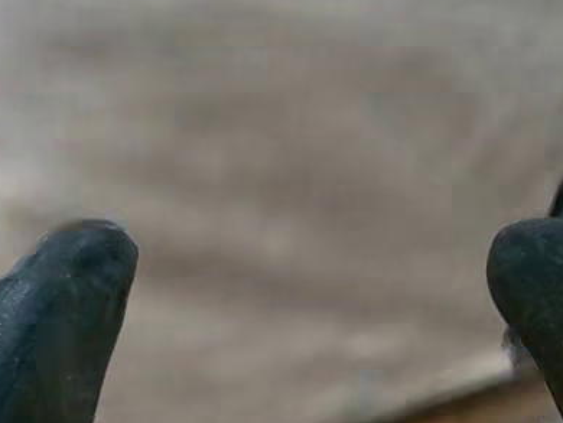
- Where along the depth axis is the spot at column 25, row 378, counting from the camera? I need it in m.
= 0.061
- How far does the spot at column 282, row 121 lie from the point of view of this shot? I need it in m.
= 0.223
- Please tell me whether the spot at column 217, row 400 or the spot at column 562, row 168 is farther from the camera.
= spot at column 562, row 168
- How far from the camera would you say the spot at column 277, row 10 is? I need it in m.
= 0.205
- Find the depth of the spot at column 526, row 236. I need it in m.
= 0.093
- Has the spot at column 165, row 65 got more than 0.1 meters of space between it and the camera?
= Yes.
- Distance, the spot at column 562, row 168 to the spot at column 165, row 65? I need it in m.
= 0.246
